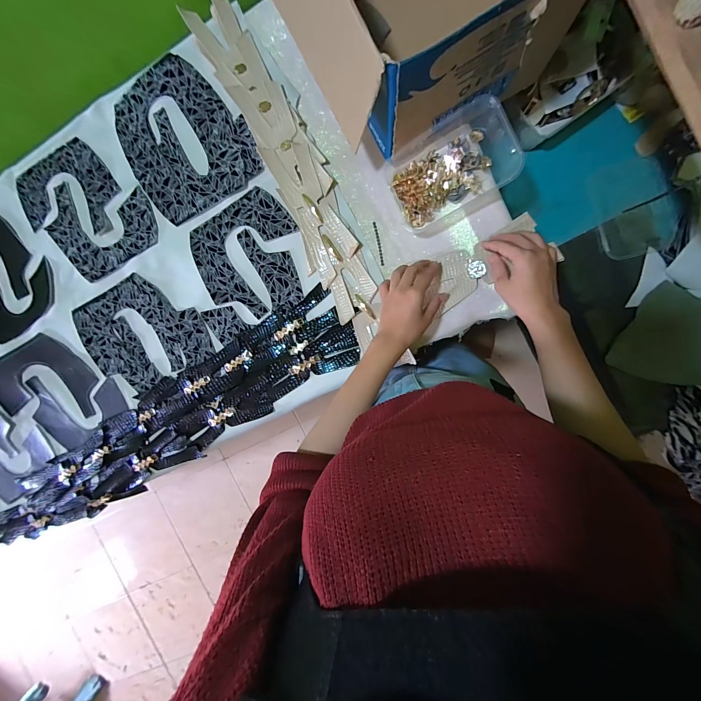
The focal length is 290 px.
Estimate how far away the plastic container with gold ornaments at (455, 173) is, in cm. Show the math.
Endpoints: (398, 205), (511, 126)
Physical size ≈ 20.5 cm
Apparent size = √((511 - 398)² + (205 - 126)²) = 138 px
Depth = focal length · physical size / apparent size = 290 · 20.5 / 138 = 43.1 cm
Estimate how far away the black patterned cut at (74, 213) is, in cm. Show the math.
Endpoints: (34, 164), (135, 256)
Physical size ≈ 24.2 cm
Apparent size = √((135 - 34)² + (256 - 164)²) = 137 px
Depth = focal length · physical size / apparent size = 290 · 24.2 / 137 = 51.2 cm
